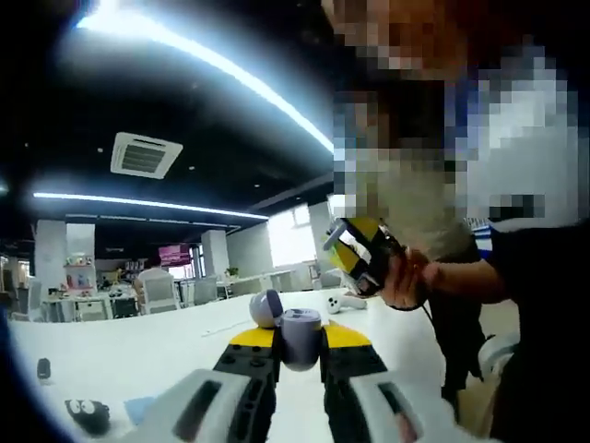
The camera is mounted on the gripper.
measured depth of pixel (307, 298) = 911 millimetres
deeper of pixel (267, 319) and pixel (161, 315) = Pixel (161, 315)
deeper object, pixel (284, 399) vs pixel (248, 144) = Pixel (248, 144)
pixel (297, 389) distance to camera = 212 millimetres
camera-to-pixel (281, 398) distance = 191 millimetres
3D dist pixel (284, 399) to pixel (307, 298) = 731 millimetres
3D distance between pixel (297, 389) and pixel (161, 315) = 925 millimetres
